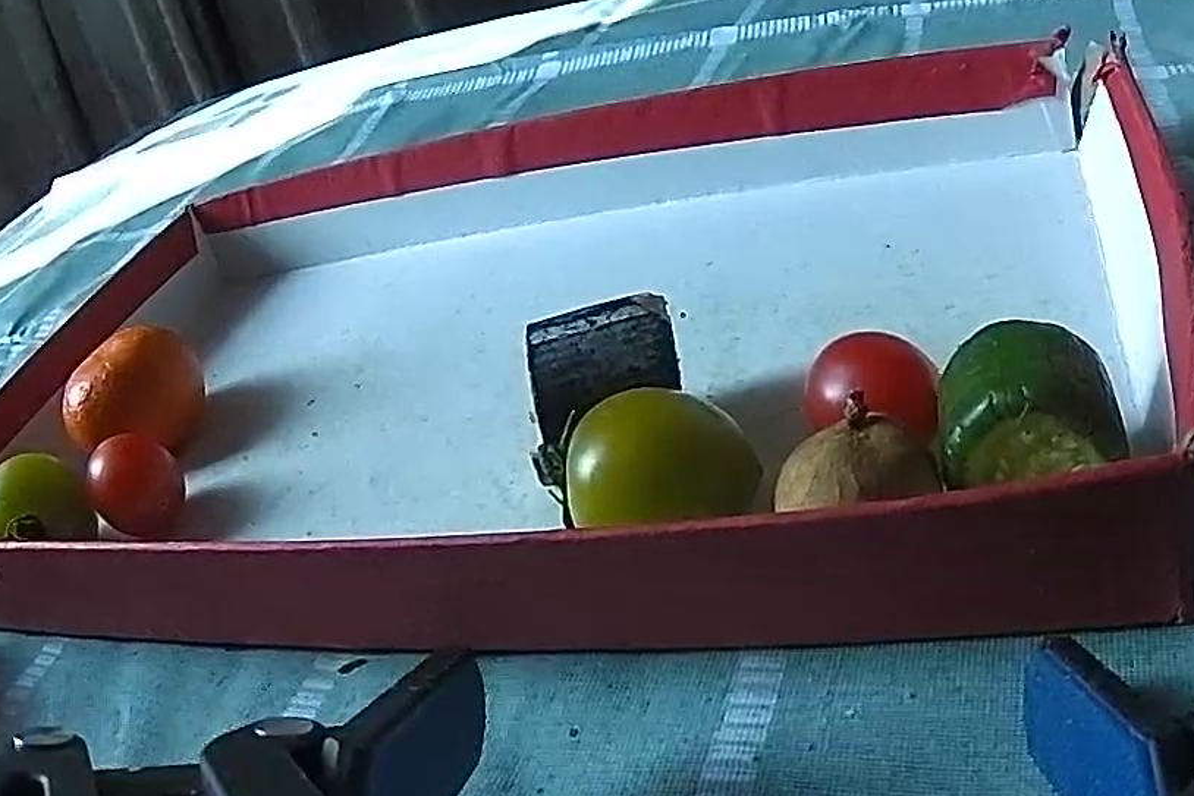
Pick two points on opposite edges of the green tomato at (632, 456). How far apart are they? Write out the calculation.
Actual size ≈ 3.3 cm
Edges: (566, 461), (753, 448)
Size in the image = √((753 - 566)² + (461 - 448)²) = 187 px
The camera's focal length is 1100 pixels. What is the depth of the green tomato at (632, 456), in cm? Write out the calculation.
Depth = focal length × actual size / size in the image = 1100 × 3.3 / 187 = 19.4 cm
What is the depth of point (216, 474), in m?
0.266
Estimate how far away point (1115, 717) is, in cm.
10.5
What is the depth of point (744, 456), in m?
0.195
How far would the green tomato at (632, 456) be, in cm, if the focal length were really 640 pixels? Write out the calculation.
Depth = focal length × actual size / size in the image = 640 × 3.3 / 187 = 11.3 cm
